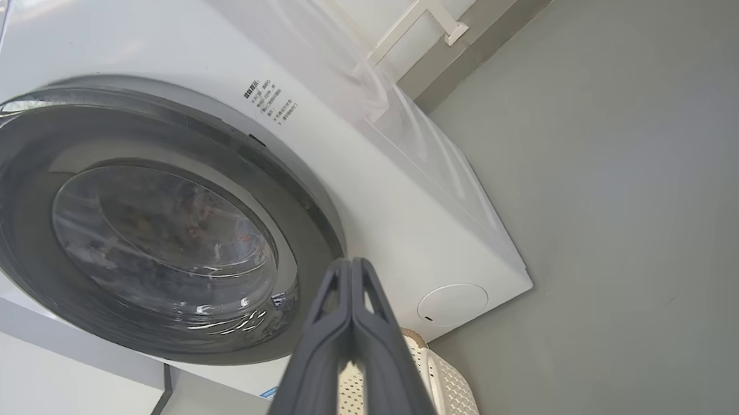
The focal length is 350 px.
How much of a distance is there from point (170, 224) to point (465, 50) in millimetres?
911

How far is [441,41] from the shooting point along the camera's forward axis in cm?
112.3

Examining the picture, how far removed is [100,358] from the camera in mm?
1395

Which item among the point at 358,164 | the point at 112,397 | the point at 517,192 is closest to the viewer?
the point at 358,164

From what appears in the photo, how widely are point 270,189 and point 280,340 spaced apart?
276 millimetres

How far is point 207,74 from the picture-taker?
29.4cm

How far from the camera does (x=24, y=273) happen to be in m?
0.389

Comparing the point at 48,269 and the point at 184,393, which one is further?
the point at 184,393

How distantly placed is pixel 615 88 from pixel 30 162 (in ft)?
2.761

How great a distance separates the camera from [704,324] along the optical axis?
360 mm

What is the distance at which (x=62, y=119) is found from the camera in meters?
0.269

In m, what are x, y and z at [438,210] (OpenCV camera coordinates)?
(0.078, 0.003, 0.401)

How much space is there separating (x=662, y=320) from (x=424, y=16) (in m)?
0.999

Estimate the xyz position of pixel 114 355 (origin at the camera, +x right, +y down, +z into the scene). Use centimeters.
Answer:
(-116.5, 68.2, 145.0)

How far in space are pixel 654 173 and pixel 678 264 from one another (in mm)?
142

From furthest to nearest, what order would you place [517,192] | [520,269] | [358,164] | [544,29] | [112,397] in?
[112,397]
[544,29]
[517,192]
[520,269]
[358,164]

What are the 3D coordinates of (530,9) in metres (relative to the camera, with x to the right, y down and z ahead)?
(0.435, -0.539, 0.967)

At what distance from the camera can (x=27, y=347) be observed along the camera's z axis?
1.205m

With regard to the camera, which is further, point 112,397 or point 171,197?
point 112,397

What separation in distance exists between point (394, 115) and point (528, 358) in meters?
0.373

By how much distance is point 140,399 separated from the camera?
4.634 ft

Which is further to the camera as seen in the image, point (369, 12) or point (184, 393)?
point (184, 393)

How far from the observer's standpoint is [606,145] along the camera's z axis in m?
0.572
